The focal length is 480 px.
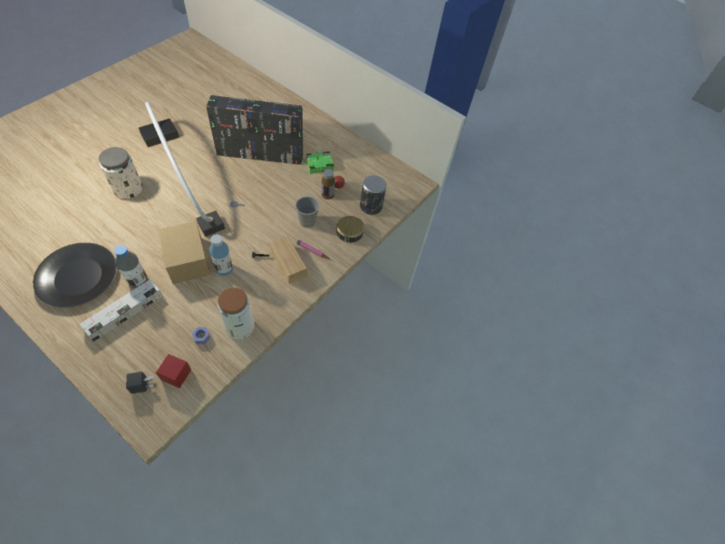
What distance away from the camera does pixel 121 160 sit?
1.39 metres

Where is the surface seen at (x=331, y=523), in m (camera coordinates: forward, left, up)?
(1.678, 0.109, -0.877)

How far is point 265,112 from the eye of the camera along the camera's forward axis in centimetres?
146.5

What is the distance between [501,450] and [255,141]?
57.36 inches

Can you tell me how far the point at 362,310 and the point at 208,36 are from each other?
51.57 inches

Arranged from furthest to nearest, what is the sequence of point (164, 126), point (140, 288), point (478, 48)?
point (478, 48), point (164, 126), point (140, 288)

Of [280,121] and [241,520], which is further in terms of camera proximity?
[241,520]

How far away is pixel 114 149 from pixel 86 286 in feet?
1.36

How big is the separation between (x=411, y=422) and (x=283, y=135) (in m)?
1.18

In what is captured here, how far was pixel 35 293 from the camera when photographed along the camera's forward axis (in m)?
1.27

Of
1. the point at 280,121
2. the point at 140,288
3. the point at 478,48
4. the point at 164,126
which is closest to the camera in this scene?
the point at 140,288

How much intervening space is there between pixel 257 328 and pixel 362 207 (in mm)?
513

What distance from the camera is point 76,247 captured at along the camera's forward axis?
135.9 centimetres

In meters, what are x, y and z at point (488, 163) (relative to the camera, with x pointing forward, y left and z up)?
(2.743, -0.721, 0.617)

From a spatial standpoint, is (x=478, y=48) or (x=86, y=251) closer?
(x=86, y=251)

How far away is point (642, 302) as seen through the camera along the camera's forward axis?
7.579ft

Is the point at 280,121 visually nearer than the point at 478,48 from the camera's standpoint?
Yes

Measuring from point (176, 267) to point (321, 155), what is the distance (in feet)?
2.06

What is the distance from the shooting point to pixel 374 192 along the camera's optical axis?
1.45 meters

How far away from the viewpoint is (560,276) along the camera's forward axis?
2.35 meters

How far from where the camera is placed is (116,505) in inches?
64.97

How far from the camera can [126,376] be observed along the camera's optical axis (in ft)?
3.90

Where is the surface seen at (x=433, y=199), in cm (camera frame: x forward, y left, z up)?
(170.7, -25.2, 25.9)
